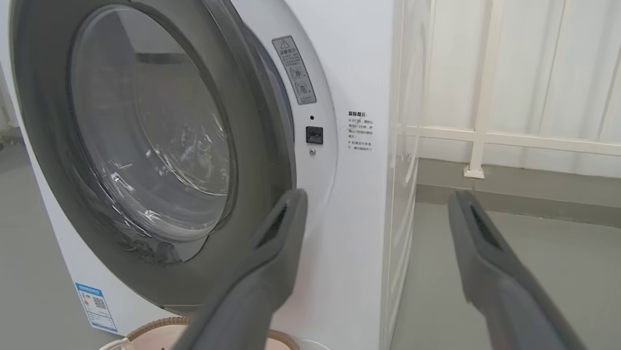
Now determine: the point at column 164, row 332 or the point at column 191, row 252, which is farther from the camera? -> the point at column 164, row 332
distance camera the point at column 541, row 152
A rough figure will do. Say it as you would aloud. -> one hundred twenty-seven centimetres
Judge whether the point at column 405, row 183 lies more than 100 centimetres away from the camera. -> no
